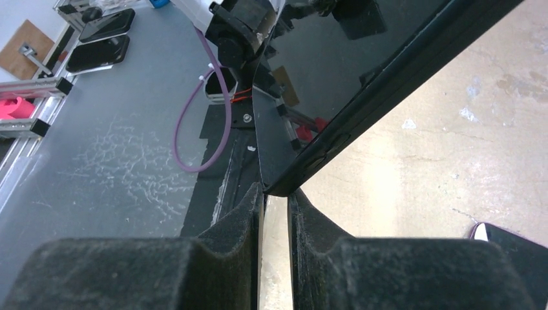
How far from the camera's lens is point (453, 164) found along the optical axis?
1.083 ft

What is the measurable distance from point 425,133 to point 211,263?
1.221 ft

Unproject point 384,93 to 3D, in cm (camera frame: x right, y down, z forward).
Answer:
(2.6, -1.6, 6.8)

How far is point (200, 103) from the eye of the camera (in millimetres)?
487

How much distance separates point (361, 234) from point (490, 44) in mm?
320

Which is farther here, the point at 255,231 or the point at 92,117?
the point at 92,117

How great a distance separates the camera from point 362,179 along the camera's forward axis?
35.4cm

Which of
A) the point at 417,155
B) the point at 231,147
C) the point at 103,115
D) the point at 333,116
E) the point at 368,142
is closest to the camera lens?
the point at 333,116

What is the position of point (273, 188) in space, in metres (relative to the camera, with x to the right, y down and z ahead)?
(-0.002, 0.012, 0.123)

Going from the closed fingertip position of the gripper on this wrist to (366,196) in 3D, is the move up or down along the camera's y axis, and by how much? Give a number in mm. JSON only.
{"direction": "down", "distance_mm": 29}

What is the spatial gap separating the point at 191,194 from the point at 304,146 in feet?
1.139

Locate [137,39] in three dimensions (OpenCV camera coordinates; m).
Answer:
(-0.326, -0.277, 0.639)

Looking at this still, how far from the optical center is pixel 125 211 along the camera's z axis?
1.425ft

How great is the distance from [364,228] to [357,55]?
286 mm

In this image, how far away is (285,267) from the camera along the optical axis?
1.098 ft

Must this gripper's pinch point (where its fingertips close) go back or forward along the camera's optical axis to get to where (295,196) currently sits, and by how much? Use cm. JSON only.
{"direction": "back", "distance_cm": 3.1}

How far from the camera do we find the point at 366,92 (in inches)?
2.73

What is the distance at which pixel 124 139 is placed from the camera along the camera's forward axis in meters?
0.506

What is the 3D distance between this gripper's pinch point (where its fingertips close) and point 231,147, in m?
0.289

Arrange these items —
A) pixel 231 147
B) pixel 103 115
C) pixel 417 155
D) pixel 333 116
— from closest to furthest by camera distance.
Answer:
pixel 333 116 → pixel 417 155 → pixel 231 147 → pixel 103 115

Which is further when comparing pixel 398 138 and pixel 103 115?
pixel 103 115

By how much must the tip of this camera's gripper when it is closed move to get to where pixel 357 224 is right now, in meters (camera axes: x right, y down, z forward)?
(0.094, 0.062, 0.182)

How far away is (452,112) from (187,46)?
49.3 centimetres

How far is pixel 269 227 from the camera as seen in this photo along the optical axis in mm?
362

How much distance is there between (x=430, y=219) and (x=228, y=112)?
28.9 cm

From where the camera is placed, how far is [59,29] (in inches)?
97.32

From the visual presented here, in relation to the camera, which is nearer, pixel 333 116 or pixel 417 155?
pixel 333 116
